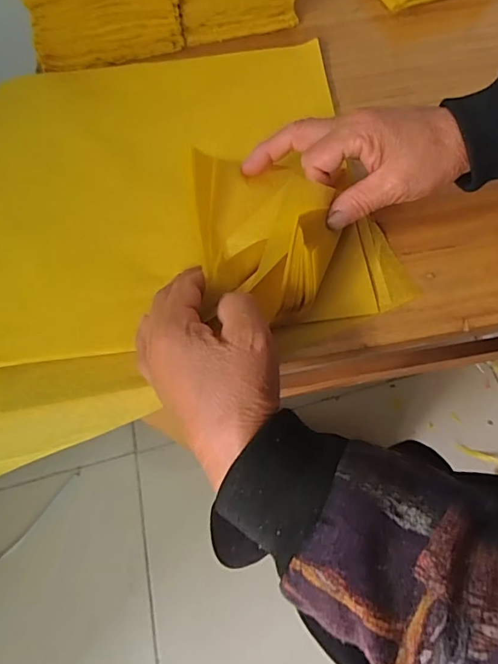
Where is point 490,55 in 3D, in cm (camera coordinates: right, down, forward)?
(23.6, -27.0, 39.4)

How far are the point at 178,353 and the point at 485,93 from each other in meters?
0.262

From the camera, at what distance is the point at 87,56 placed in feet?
1.404

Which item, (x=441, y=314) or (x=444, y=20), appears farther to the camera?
(x=444, y=20)

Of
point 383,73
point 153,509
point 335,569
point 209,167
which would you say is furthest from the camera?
point 153,509

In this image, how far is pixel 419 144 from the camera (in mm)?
263

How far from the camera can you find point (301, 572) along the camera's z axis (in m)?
0.218

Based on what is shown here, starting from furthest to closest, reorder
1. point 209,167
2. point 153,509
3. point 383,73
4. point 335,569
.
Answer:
1. point 153,509
2. point 383,73
3. point 209,167
4. point 335,569

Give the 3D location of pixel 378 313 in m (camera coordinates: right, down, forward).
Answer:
(0.092, -0.016, 0.312)

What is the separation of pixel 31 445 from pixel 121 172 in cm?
21.7

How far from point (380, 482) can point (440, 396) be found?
1.928 ft

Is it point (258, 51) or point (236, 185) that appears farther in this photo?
point (258, 51)

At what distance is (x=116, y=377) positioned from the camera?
317mm

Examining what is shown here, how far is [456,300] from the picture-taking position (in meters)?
0.311

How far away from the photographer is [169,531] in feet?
2.414

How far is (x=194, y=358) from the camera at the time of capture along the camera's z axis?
0.245 meters

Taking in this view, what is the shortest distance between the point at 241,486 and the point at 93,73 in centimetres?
41.4

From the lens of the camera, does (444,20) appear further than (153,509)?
No

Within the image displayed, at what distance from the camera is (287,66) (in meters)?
0.414

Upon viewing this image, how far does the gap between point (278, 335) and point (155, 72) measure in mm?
296

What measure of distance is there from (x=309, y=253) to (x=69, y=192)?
0.214 meters

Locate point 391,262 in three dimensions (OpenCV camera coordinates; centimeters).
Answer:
(10.7, -5.4, 32.6)

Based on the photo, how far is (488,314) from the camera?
0.303 meters
